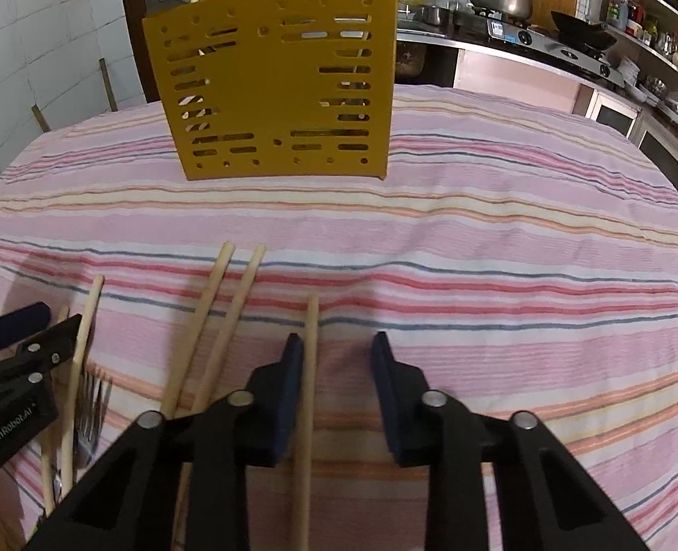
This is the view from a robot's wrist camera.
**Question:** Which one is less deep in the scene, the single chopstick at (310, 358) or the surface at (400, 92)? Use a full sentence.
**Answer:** Depth-wise, of the single chopstick at (310, 358) and the surface at (400, 92), the nearer is the single chopstick at (310, 358).

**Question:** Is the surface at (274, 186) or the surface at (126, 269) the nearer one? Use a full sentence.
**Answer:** The nearer to the camera, of the surface at (274, 186) and the surface at (126, 269), is the surface at (126, 269).

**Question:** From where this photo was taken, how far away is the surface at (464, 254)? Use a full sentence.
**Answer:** From the viewpoint of this photo, the surface at (464, 254) is 154 millimeters away.

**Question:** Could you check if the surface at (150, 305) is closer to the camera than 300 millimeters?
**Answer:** yes

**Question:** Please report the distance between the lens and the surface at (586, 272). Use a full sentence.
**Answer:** Looking through the camera, the surface at (586, 272) is about 145 millimeters away.

